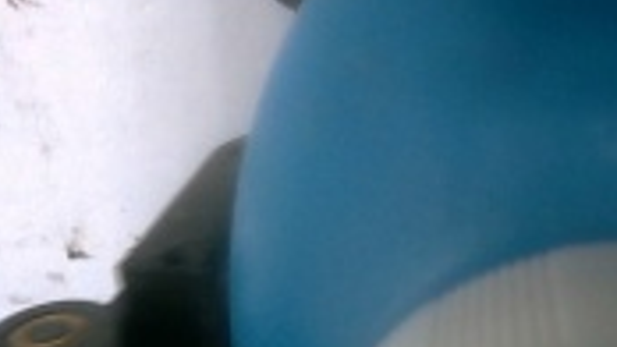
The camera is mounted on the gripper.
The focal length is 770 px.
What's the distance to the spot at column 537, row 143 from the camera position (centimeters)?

7

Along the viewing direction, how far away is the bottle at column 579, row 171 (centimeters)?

7

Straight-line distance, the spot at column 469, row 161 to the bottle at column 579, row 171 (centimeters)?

1

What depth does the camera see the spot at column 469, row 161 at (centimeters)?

8

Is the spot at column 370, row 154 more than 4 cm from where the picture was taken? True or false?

true

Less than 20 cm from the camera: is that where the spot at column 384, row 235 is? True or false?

true

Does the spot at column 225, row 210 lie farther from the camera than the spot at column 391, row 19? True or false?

true

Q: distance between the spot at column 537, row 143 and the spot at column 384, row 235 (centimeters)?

2

